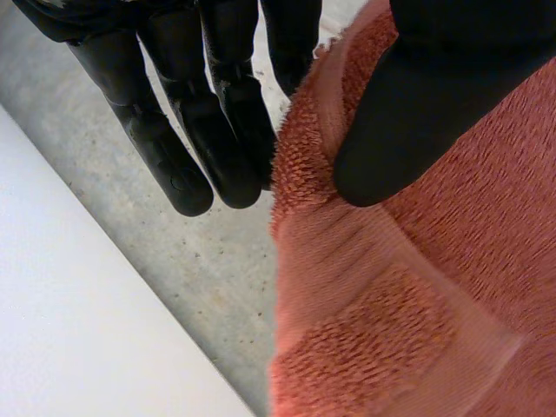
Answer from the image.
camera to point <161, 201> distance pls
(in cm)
Roughly 64 cm
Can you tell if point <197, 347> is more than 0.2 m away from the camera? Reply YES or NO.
YES
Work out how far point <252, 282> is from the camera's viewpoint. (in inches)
Roughly 22 in
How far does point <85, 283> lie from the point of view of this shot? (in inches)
Roughly 21 in
